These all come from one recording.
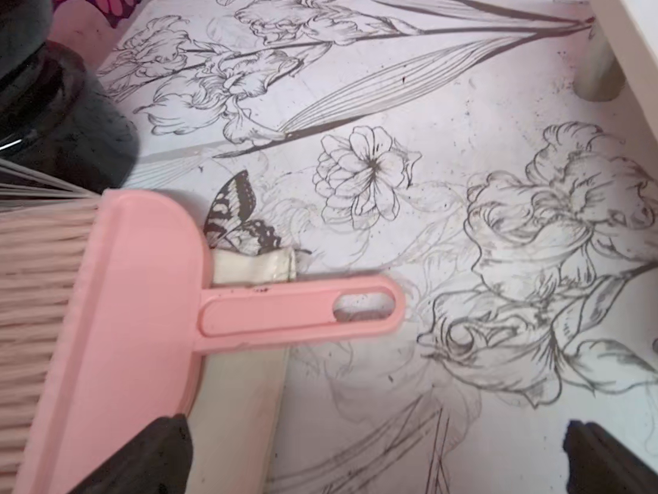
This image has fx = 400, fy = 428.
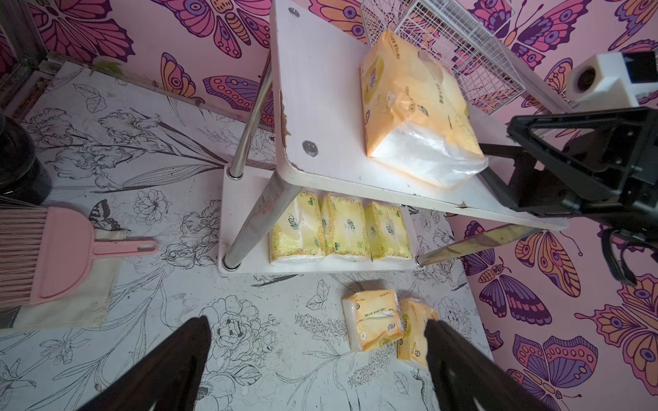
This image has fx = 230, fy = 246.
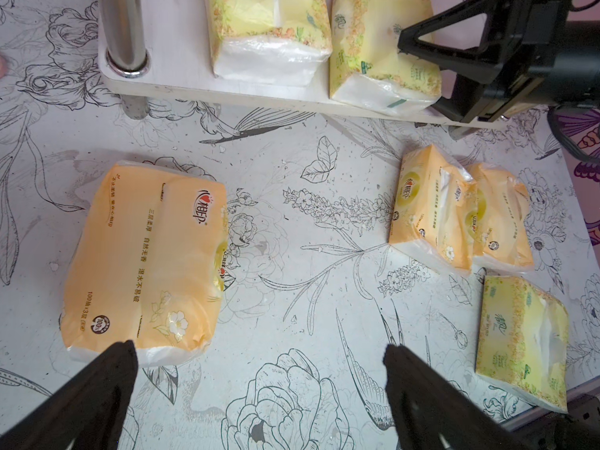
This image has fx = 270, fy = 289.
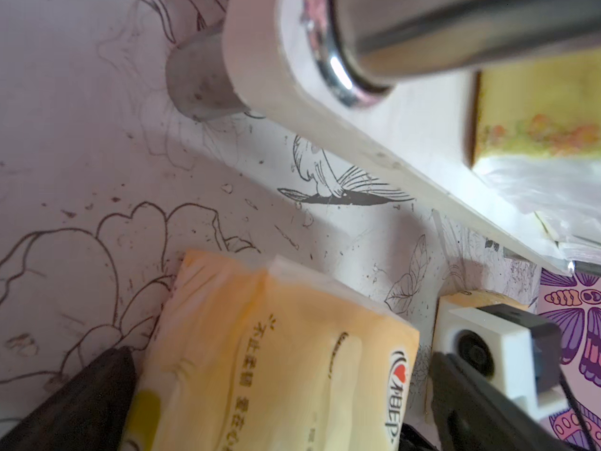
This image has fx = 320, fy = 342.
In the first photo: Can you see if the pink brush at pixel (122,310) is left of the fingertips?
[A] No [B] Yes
B
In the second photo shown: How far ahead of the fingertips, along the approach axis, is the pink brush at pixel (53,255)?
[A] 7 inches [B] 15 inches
A
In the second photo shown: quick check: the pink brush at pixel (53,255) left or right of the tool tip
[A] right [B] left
B
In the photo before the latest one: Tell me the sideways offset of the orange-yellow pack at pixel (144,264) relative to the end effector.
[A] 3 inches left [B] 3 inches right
A
